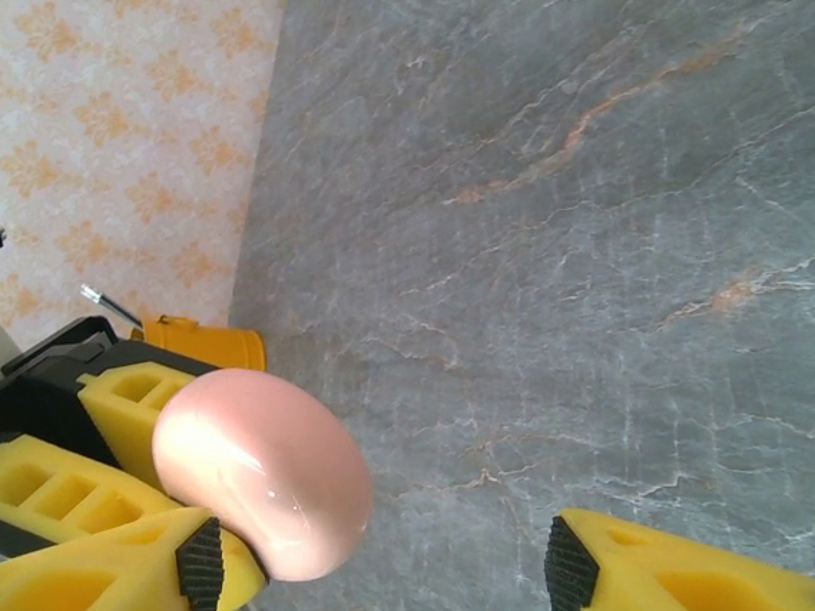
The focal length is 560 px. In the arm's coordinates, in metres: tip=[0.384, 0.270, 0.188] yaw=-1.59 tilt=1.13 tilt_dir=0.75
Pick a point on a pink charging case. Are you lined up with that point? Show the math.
Pink charging case: at (264, 472)
Spot straight below the gripper: (802, 499)
Gap right in the image ~ -0.016 m
Gap up in the image ~ 0.010 m
Image right, in the arm's axes = (cos(yaw), sin(yaw)) = (cos(-1.59), sin(-1.59)) = (-0.019, -1.000)
Image up, in the arm's axes = (-sin(yaw), cos(yaw)) = (1.000, -0.019)
Move = gap right * image right + gap up * image up = -0.016 * (-0.019, -1.000) + 0.010 * (1.000, -0.019) = (0.010, 0.016) m
Goal = tip + move = (0.384, 0.270) + (0.010, 0.016) = (0.394, 0.286) m
Distance to move = sqrt(0.010**2 + 0.016**2) = 0.019 m
Lined up (within 0.02 m)? 0.019 < 0.02, so yes
